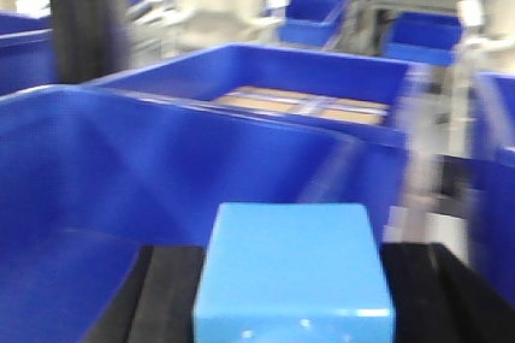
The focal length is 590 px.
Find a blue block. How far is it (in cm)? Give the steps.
Location: (295, 314)
Endpoints: (194, 318), (394, 318)
Size in pixels = 394 - 194 = 200 px
Actual size ≈ 2.8 cm
Depth = focal length · actual size / size in pixels = 590 · 2.8 / 200 = 8.3 cm
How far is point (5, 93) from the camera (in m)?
0.850
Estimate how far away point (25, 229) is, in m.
0.584
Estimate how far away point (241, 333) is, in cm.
8.4
